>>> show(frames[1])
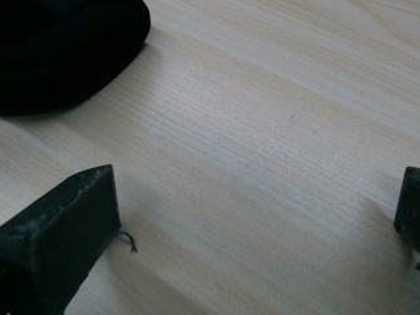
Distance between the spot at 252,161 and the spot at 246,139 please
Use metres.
around 0.010 m
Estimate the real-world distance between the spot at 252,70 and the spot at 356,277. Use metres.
around 0.091 m
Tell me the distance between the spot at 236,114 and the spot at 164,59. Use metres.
around 0.045 m
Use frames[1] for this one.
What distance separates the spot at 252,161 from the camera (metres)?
around 0.107 m
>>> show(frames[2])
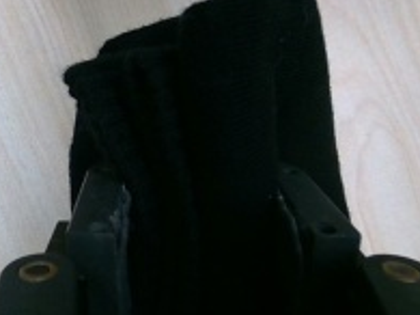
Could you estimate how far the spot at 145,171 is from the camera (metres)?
around 0.091 m
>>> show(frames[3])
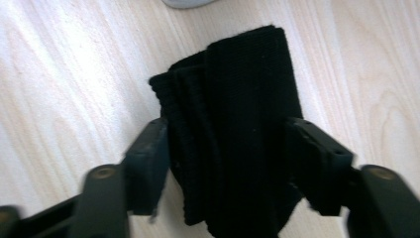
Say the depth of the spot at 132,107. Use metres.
around 0.116 m
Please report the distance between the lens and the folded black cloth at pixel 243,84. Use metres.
around 0.090 m
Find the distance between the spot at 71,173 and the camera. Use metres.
around 0.113 m
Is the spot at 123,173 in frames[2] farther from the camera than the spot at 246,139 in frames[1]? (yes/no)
no
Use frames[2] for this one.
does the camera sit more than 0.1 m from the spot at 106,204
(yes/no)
no
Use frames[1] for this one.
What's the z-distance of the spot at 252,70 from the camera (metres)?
around 0.127 m
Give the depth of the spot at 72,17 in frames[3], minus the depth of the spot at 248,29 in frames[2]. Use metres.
0.021 m
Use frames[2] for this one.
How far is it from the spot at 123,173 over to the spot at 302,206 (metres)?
around 0.034 m
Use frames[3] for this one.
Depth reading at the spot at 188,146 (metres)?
around 0.094 m
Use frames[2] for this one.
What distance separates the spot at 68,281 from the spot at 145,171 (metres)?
around 0.030 m
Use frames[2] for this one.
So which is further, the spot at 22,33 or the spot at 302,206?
the spot at 22,33
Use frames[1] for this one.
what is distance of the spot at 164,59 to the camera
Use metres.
around 0.133 m
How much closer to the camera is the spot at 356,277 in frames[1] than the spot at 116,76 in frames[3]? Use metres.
0.028 m
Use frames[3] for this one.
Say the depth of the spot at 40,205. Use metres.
around 0.111 m
